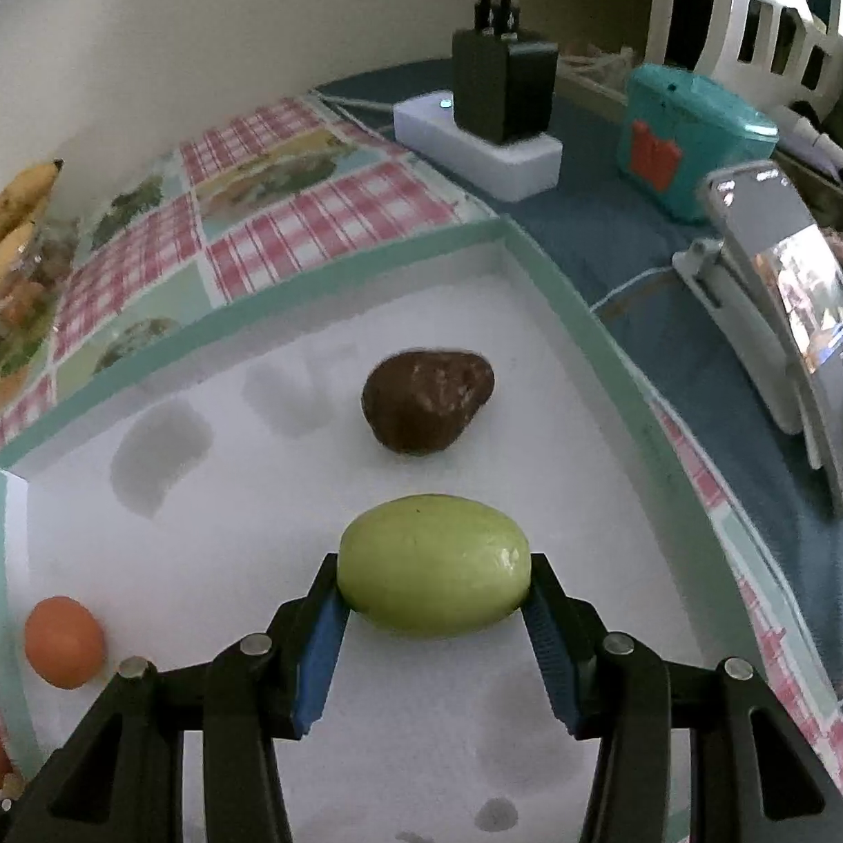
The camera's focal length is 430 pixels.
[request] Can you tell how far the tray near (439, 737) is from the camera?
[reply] approx. 11.6 centimetres
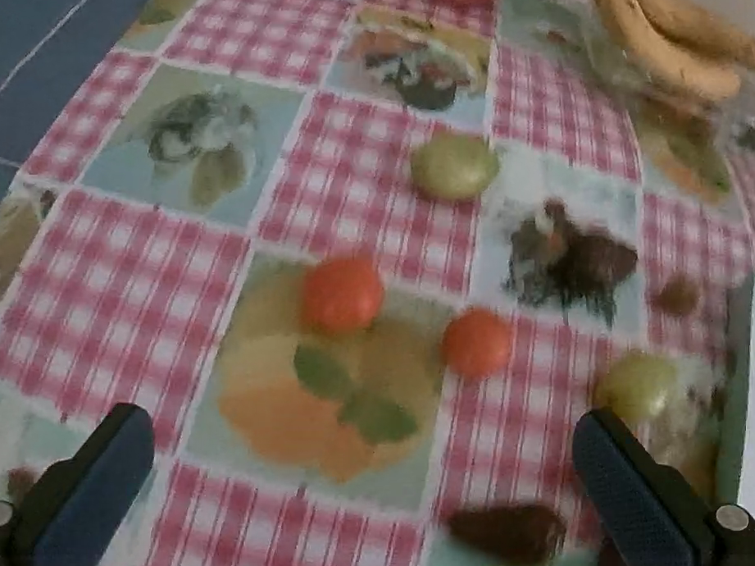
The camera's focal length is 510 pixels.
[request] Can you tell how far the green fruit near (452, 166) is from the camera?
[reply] approx. 28.1 centimetres
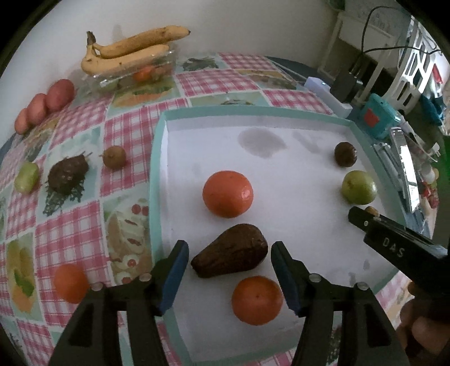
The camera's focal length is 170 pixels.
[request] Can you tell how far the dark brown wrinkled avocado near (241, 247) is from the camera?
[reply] approx. 10.8 centimetres
